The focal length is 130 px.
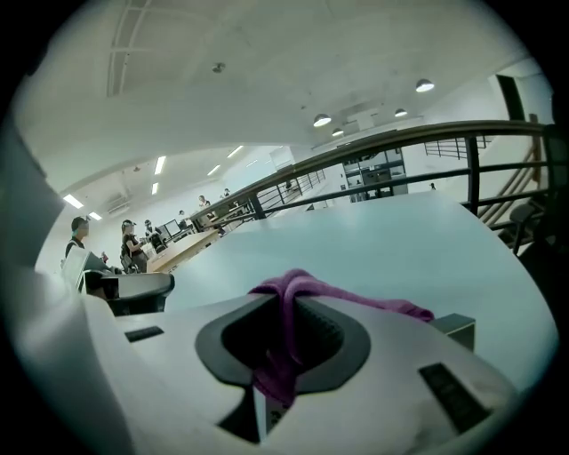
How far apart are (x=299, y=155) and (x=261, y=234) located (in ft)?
18.457

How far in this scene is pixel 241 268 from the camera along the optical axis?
427 mm

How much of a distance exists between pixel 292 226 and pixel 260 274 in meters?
0.316

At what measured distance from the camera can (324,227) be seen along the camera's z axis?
0.495 metres

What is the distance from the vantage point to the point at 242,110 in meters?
2.382

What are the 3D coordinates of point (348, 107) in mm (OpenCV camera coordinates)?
(2235, -4165, 3601)

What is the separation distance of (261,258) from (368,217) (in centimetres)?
40.1

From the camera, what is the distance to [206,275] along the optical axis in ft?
1.502

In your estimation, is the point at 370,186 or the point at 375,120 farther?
the point at 375,120

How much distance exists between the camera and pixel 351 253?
1.011ft

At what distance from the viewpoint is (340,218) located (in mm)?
519

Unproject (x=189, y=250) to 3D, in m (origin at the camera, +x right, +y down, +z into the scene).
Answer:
(-0.901, 0.233, 1.098)

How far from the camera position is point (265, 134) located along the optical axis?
323.6cm

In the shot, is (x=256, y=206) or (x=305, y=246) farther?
(x=256, y=206)

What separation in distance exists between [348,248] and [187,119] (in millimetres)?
2936

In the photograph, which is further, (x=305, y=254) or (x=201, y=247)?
(x=201, y=247)

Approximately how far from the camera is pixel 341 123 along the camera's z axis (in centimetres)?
458.4

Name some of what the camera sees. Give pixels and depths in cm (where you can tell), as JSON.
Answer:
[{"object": "cloth", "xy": [373, 301]}, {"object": "table", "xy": [400, 240], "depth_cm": 26.8}, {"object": "black railing", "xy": [391, 147], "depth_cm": 47.1}]
